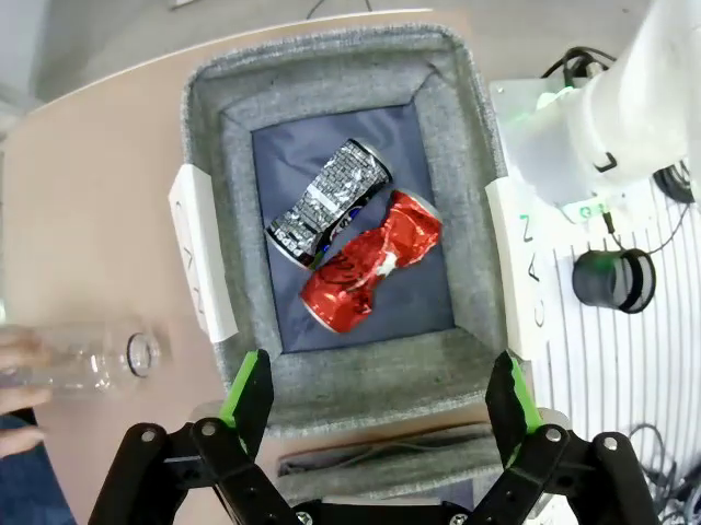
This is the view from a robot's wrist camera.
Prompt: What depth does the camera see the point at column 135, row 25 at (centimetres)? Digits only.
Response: 123.5

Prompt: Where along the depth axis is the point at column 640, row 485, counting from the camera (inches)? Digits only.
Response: 2.6

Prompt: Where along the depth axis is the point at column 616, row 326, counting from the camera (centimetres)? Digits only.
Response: 49.5

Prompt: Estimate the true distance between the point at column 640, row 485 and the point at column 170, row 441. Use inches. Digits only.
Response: 4.8

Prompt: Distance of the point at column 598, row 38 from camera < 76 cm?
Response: no

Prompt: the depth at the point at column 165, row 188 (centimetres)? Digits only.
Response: 36.4

